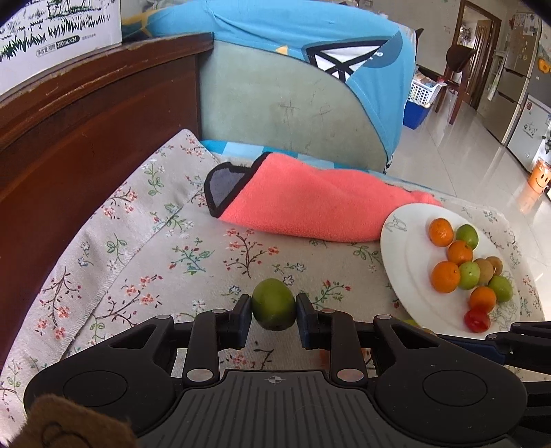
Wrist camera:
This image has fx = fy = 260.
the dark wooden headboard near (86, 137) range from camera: 0.18 meters.
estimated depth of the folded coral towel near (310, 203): 0.26 meters.
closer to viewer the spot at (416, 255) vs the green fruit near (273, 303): The green fruit near (273, 303).
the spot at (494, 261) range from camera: 0.22 meters.
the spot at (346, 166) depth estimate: 0.38 meters.
